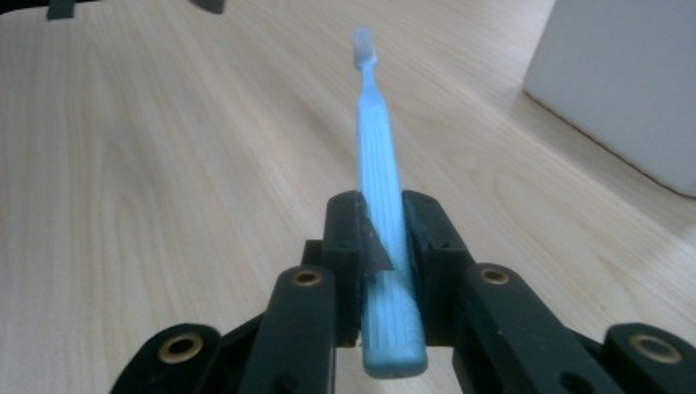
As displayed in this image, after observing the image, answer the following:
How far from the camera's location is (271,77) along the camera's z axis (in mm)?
272

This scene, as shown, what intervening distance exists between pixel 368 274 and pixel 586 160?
0.691 ft

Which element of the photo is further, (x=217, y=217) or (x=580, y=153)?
(x=580, y=153)

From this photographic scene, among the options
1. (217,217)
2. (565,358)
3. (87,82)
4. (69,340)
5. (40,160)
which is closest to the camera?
(565,358)

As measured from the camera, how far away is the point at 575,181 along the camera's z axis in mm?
211

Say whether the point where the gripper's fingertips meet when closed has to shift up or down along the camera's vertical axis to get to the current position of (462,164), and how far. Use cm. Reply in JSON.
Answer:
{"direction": "up", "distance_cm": 2.6}

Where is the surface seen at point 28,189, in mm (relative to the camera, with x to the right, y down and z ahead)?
(-166, -4, 184)

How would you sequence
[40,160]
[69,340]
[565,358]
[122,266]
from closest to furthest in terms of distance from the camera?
[565,358] → [69,340] → [122,266] → [40,160]

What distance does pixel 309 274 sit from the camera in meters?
0.069

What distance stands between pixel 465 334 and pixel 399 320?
0.042 feet

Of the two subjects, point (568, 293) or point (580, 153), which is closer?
point (568, 293)

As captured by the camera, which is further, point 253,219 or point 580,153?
point 580,153

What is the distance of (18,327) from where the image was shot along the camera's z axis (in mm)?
137

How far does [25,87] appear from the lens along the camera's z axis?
0.805ft

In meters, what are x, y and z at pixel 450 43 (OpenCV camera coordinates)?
(0.096, -0.142, 0.330)

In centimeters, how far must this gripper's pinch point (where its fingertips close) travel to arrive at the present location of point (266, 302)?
6.9

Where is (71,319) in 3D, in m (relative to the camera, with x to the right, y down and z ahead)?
(-0.110, 0.049, 0.141)

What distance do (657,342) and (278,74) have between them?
0.270 metres

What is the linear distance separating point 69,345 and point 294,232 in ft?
0.320

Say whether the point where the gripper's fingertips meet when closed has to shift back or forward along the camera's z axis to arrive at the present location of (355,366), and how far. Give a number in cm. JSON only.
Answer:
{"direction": "forward", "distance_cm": 2.1}

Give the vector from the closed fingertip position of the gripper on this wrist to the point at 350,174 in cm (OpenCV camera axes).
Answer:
(-0.7, -1.9, 9.3)

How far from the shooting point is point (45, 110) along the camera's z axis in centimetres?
23.0

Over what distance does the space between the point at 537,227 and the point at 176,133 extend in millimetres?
216

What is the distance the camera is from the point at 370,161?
0.102 meters

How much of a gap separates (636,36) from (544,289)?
5.99 inches

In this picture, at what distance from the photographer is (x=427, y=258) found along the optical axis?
0.072 meters

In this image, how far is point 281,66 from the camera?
0.284 meters
